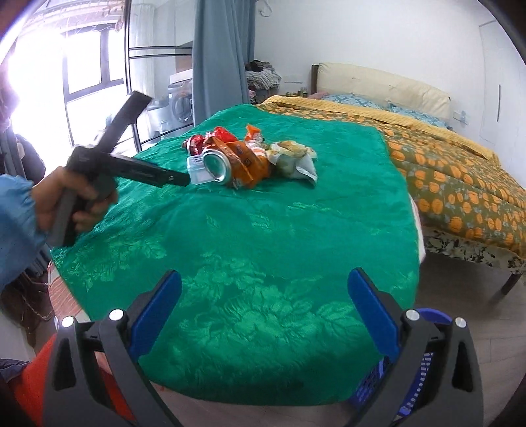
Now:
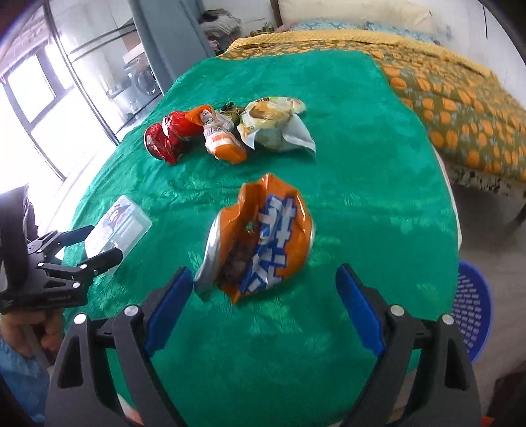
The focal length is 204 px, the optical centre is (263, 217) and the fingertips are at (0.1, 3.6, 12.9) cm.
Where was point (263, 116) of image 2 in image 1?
[287, 147]
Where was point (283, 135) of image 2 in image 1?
[296, 165]
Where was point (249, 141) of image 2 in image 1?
[273, 160]
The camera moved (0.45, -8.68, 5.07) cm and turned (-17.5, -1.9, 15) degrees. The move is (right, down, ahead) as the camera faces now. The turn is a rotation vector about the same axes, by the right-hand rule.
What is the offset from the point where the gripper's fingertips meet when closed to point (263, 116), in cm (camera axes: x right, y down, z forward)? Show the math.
Match in image 1: (287, 147)
Lens distortion: too large to triangulate
Estimated depth ≈ 19.4 cm
Right of the camera ≈ 0.0 cm
Down from the camera ≈ -10.6 cm
From the fingertips = (right, down, depth) - fingertips = (0.0, -10.6, 19.4) - (0.1, 3.6, 12.9) = (-0.1, -14.2, 6.5) cm
Between the fingers? no
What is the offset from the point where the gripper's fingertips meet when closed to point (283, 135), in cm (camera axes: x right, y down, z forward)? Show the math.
Match in image 1: (296, 165)
Lens distortion: small
Without the rotation = (296, 165) rotated by (17.5, 1.9, -15) degrees = (282, 81)
Parallax in y = 81 - 135 = -54 px
Pixels from centre = 81 - 217 = -136 px
Depth = (focal length × move down - pixels from centre × move ahead) / parallax = (204 × (-8.68) - (-136) × 5.07) / (-54) = (-1770.72 - (-689.52)) / (-54) = -1081.2 / (-54) = 20.0 cm
Right of the camera ≈ 2.1 cm
Down from the camera ≈ -8.6 cm
From the fingertips = (right, down, depth) - fingertips = (2.1, -8.6, 20.0) - (0.1, 3.6, 12.9) = (2.0, -12.2, 7.1) cm
Between the fingers? no
